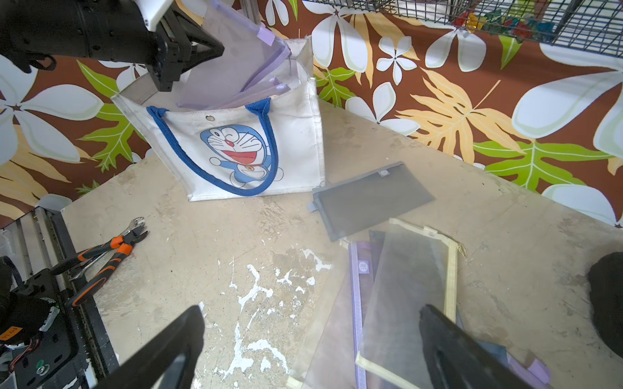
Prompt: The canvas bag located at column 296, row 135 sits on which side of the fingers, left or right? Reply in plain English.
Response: The canvas bag located at column 296, row 135 is positioned to the gripper's left.

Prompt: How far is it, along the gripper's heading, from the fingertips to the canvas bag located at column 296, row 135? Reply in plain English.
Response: To be level with the canvas bag located at column 296, row 135, the gripper must still advance 32.3 centimeters.

